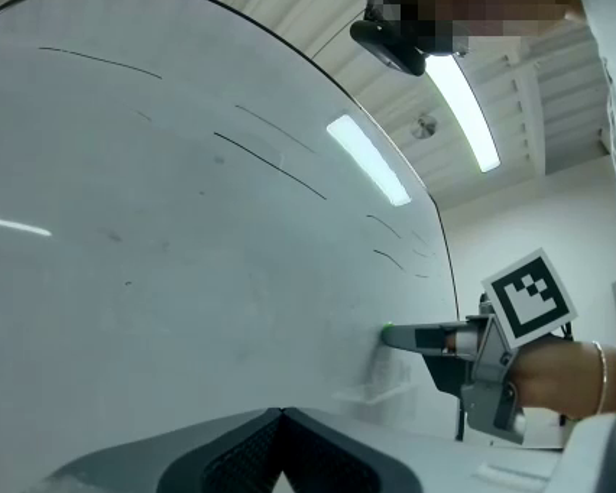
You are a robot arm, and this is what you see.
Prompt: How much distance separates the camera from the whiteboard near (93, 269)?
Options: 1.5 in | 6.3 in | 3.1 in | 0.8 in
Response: 3.1 in

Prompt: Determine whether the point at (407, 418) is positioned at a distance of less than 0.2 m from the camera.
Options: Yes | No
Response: No

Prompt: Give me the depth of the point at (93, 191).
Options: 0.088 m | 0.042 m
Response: 0.088 m

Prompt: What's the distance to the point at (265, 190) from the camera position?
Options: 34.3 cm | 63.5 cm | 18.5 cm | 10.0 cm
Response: 18.5 cm

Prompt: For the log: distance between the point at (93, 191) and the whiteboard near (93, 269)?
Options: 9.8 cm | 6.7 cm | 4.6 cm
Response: 4.6 cm

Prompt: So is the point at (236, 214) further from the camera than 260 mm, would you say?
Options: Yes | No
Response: No

